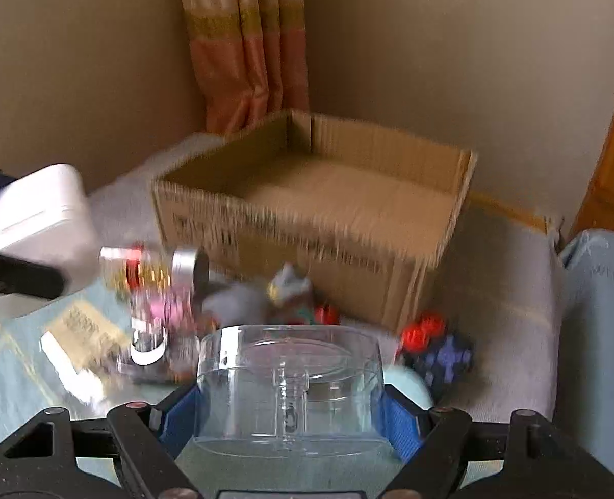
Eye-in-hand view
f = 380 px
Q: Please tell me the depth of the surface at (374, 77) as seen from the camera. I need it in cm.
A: 92.1 cm
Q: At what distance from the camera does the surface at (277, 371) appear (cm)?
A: 11.4 cm
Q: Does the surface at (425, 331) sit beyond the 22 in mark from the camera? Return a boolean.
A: false
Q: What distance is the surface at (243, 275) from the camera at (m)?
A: 0.330 m
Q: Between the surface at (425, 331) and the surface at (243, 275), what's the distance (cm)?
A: 16.2 cm
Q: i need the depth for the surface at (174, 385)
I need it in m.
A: 0.250 m
